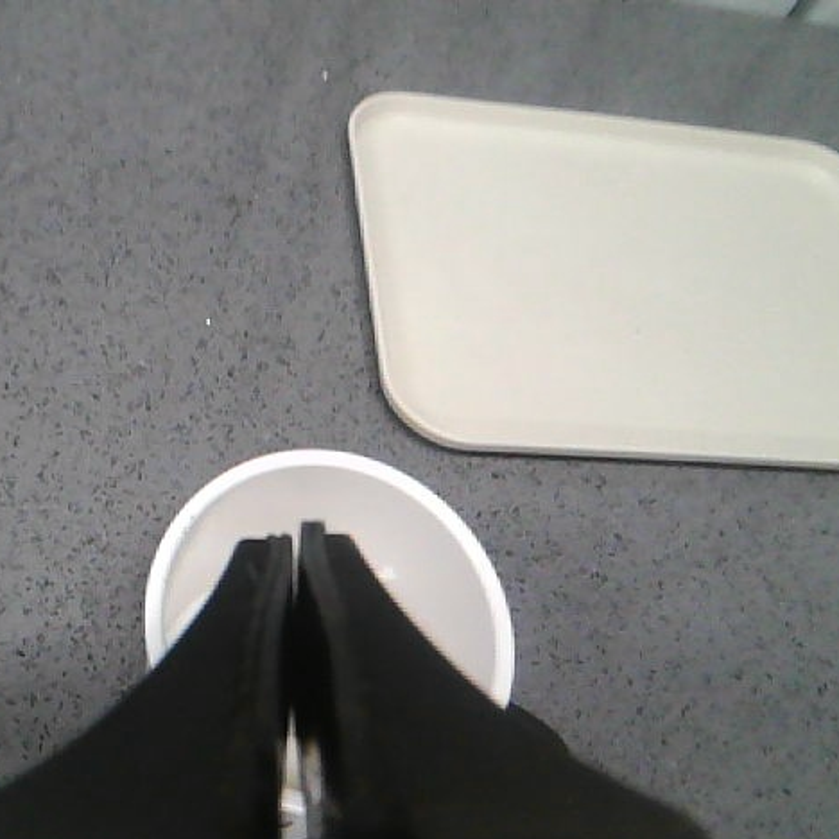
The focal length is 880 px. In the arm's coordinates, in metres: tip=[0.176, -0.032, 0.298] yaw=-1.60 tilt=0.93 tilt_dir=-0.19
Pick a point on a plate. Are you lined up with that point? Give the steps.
Plate: pixel (615, 287)
Going straight down, the gripper lands at: (142, 812)
Error right in the image: about 0.203 m
Error up in the image: about 0.238 m
Image right, in the arm's axes = (cos(yaw), sin(yaw)) = (cos(-1.60), sin(-1.60)) = (-0.029, -1.000)
Image up, in the arm's axes = (-sin(yaw), cos(yaw)) = (1.000, -0.029)
Move = error right * image right + error up * image up = 0.203 * (-0.029, -1.000) + 0.238 * (1.000, -0.029) = (0.232, -0.210) m
New position = tip + move = (0.176, -0.032) + (0.232, -0.210) = (0.408, -0.242) m
Length of the move = sqrt(0.232^2 + (-0.210)^2) = 0.313 m
Lined up (within 0.02 m)? 0.313 >= 0.02, so no
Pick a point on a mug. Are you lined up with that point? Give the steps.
Mug: pixel (436, 547)
Going straight down, the gripper lands at: (142, 812)
Error right in the image: about 0.068 m
Error up in the image: about 0.062 m
Image right, in the arm's axes = (cos(yaw), sin(yaw)) = (cos(-1.60), sin(-1.60)) = (-0.029, -1.000)
Image up, in the arm's axes = (-sin(yaw), cos(yaw)) = (1.000, -0.029)
Move = error right * image right + error up * image up = 0.068 * (-0.029, -1.000) + 0.062 * (1.000, -0.029) = (0.060, -0.070) m
New position = tip + move = (0.176, -0.032) + (0.060, -0.070) = (0.236, -0.102) m
Length of the move = sqrt(0.060^2 + (-0.070)^2) = 0.092 m
Lined up (within 0.02 m)? 0.092 >= 0.02, so no
